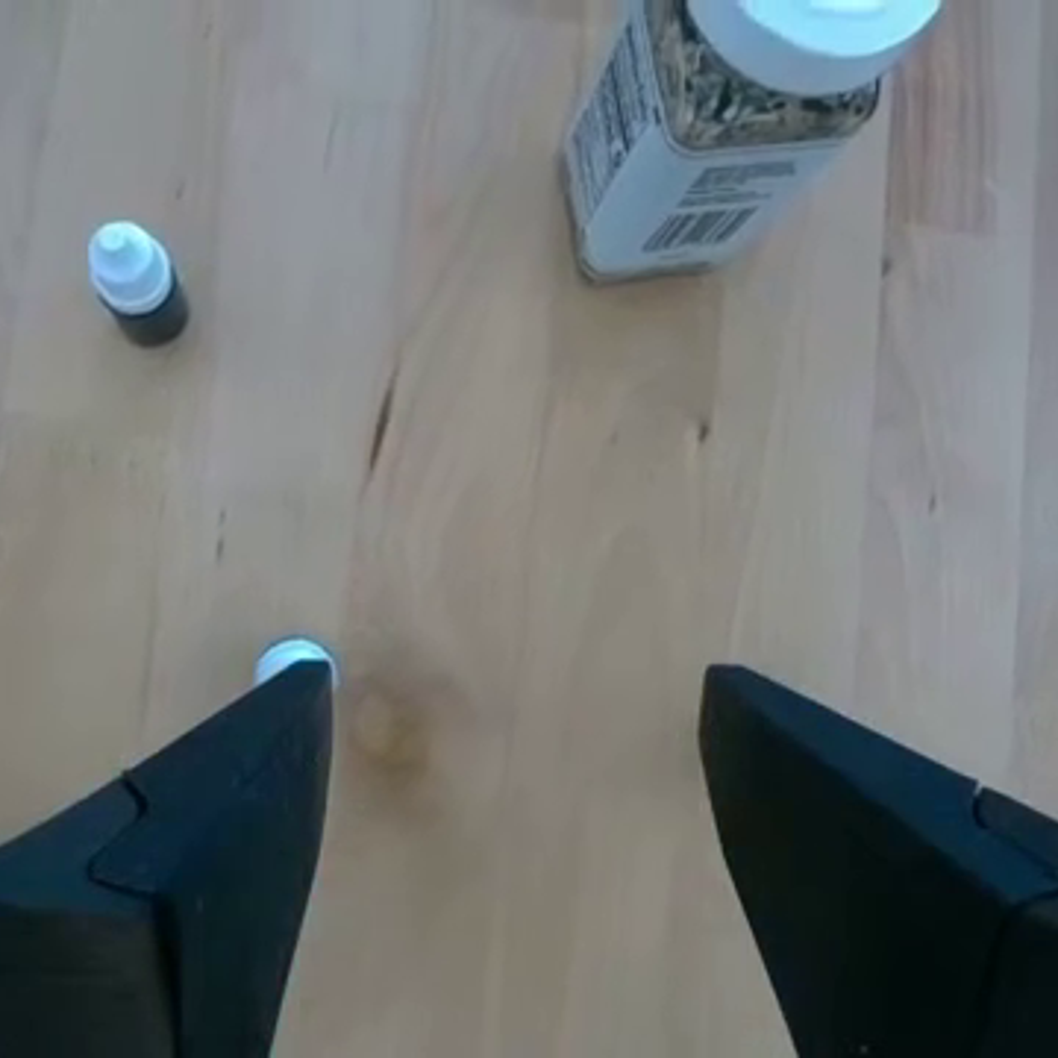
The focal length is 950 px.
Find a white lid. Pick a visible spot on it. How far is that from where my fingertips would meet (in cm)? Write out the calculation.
Where the fingertips would meet: pixel (514, 705), depth ≈ 11.0 cm
White lid: pixel (133, 280), depth ≈ 21.2 cm
Ahead = object depth - fingertip depth = 21.2 - 11.0 = 10.2 cm
Right of the fingertips ≈ -7.5 cm
Down from the fingertips ≈ -7.7 cm
Total distance = √(ahead² + right² + down²) = √(10.2² + (-7.5)² + (-7.7)²) = 14.8 cm
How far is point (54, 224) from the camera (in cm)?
24.8
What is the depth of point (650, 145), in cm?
19.8
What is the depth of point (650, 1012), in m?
0.245
